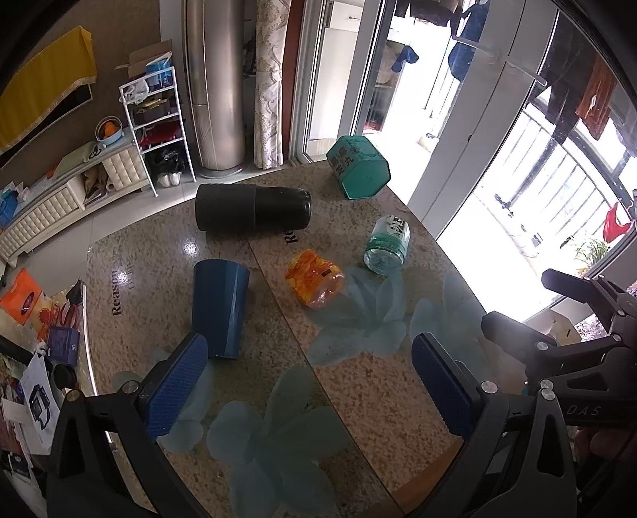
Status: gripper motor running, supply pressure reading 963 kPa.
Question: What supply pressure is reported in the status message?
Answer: The reported supply pressure is 963 kPa.

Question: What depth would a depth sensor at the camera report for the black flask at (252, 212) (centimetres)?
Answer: approx. 34.6 cm

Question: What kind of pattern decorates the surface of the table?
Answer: Pale blue flowers on a speckled background

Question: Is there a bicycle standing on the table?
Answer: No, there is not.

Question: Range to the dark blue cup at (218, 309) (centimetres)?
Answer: approx. 26.3 cm

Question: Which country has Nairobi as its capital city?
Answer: Kenya

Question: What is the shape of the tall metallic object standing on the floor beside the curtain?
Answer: It is a tall, upright cylinder.

